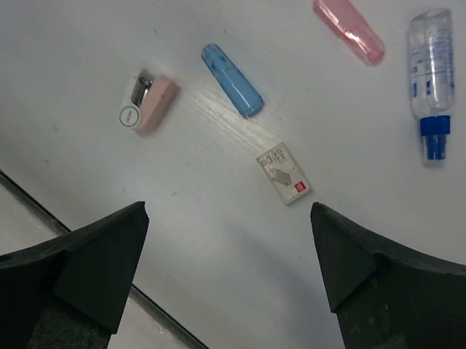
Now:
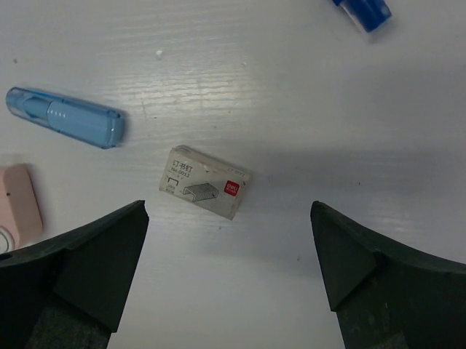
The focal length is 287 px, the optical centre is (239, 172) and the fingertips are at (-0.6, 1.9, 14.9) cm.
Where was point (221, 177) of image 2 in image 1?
[299, 176]
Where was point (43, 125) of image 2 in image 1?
[215, 76]
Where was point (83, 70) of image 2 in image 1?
[260, 64]
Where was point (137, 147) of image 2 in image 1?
[259, 126]
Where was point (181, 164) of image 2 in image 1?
[281, 154]
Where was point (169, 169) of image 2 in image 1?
[272, 152]
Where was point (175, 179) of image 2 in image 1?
[271, 159]
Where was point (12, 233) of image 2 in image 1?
[143, 118]
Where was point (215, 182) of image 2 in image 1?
[293, 177]
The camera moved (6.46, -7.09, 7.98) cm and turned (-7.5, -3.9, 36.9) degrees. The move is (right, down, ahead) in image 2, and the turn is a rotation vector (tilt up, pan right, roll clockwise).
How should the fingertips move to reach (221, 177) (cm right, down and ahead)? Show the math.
In image 1: (299, 176)
Lens distortion: small
With the camera's turn undone = (299, 176) rotated by (7.5, 3.9, -36.9) degrees = (298, 96)
Parallax in y = 96 − 177 = -81 px
Pixels from centre = 96 − 172 = -76 px
Depth = (focal length × move down − pixels from centre × move ahead) ÷ parallax = (287 × (-7.09) − (-76) × 7.98) ÷ (-81) = (-2034.83 − (-606.48)) ÷ (-81) = -1428.35 ÷ (-81) = 17.6 cm
Right of the camera = (x − centre x) × depth ÷ focal length = (221 − 239) × 17.6 ÷ 287 = -1.1 cm
Down from the camera = (y − centre y) × depth ÷ focal length = (177 − 172) × 17.6 ÷ 287 = 0.3 cm
From the fingertips = (right, down, depth) − fingertips = (-1.1, 0.3, 17.6) − (-0.6, 1.9, 14.9) = (-0.5, -1.6, 2.7) cm
If I closed now, would that point be between the fingertips? no
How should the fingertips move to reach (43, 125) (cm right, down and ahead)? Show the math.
In image 1: (215, 76)
Lens distortion: small
With the camera's turn undone = (215, 76) rotated by (7.5, 3.9, -36.9) degrees = (166, 66)
Parallax in x = 166 − 43 = 123 px
Pixels from centre = 166 − 239 = -73 px
Depth = (focal length × move right − pixels from centre × move ahead) ÷ parallax = (287 × 6.46 − (-73) × 7.98) ÷ 123 = (1854.02 − (-582.54)) ÷ 123 = 2436.56 ÷ 123 = 19.8 cm
Right of the camera ≈ -13.7 cm
Down from the camera ≈ -3.3 cm
From the fingertips = (right, down, depth) − fingertips = (-13.7, -3.3, 19.8) − (-0.6, 1.9, 14.9) = (-13.1, -5.2, 4.9) cm
If I closed now, would that point be between the fingertips? no
